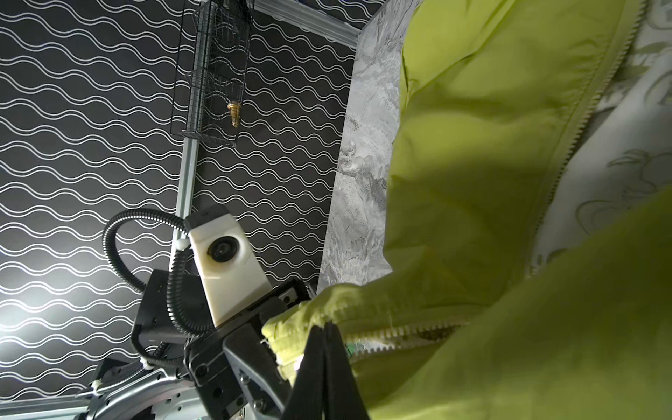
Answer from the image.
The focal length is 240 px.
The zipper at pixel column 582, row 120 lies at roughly 172mm from the camera.
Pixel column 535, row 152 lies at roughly 192mm from the camera.
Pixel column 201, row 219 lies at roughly 158mm from the camera.
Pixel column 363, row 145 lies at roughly 542mm from the camera.
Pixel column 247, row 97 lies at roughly 646mm from the camera.
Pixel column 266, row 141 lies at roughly 674mm from the camera.
